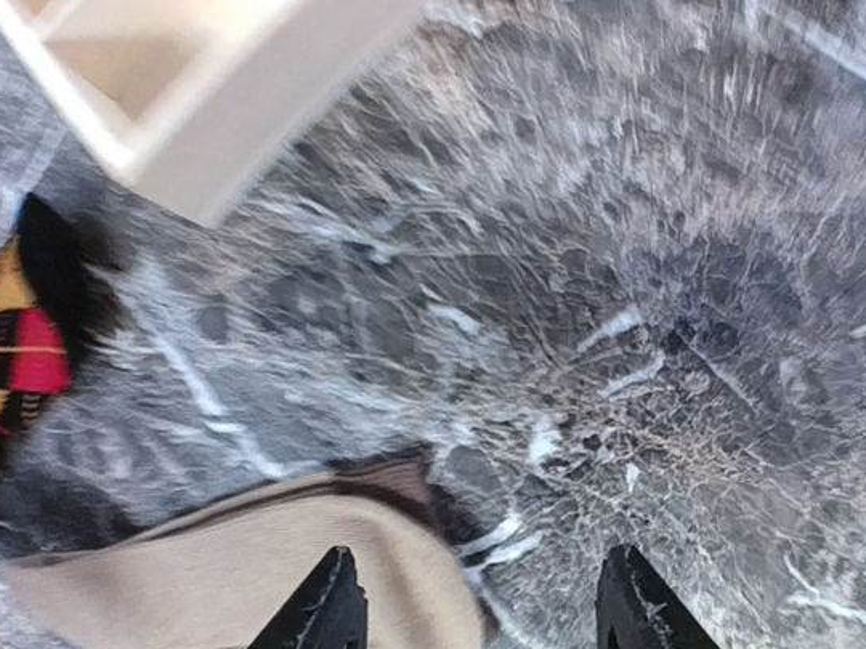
Assuming x increases rightward, does the tan-beige ribbed cloth sock at pixel [162, 608] have a smaller x-coordinate than the image's centre pixel?
yes
If I pad the canvas so the pale compartmented tray at pixel [183, 52] ends up centred, which side needs the extra padding, right or left?
left
